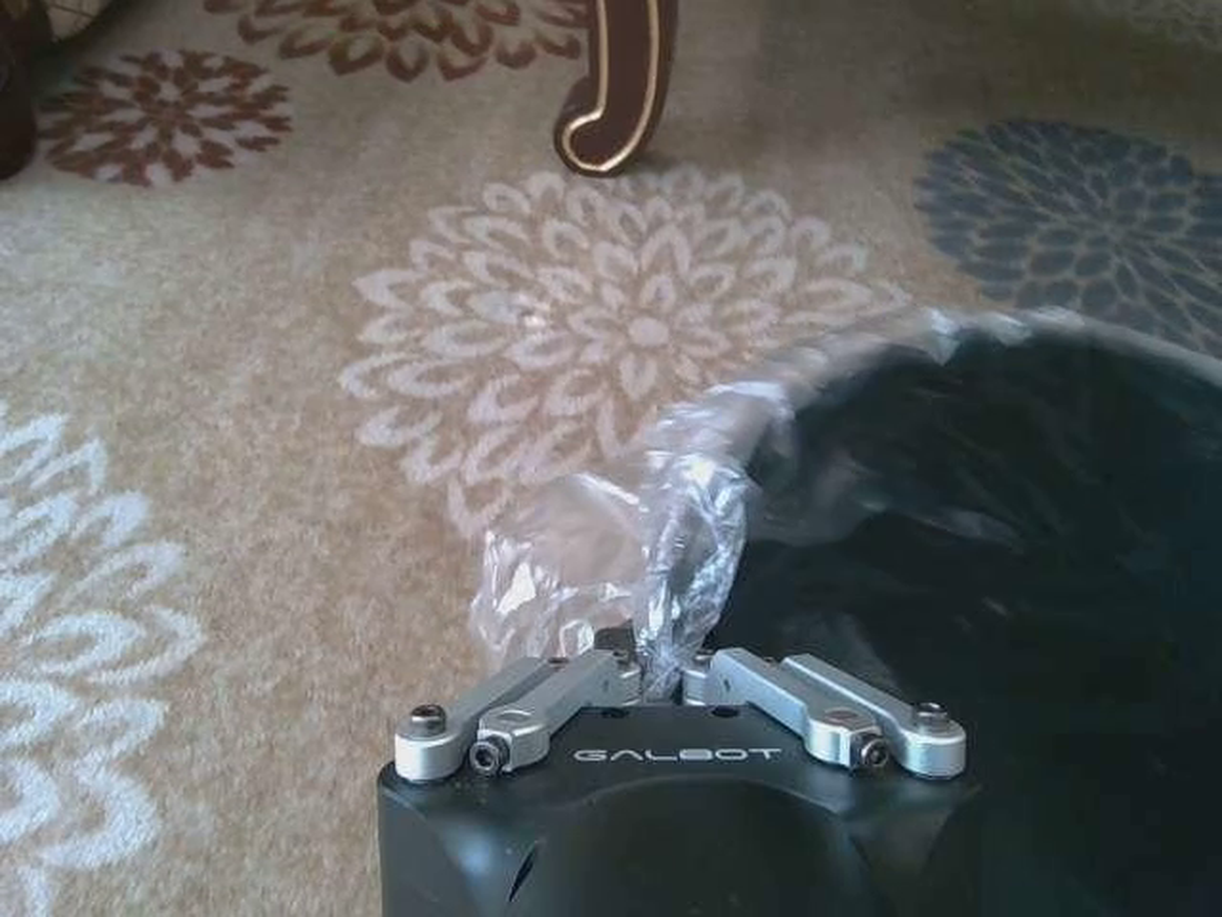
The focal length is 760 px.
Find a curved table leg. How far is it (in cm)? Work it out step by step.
Pixel: (613, 109)
Endpoints: (589, 76), (665, 97)
Size in the image = √((665 − 589)² + (97 − 76)²) = 79 px
True size ≈ 6.6 cm
Depth = focal length × true size / size in the image = 760 × 6.6 / 79 = 63.5 cm
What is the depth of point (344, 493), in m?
0.488
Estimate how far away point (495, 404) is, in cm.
54.1
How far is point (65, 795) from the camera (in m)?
0.375
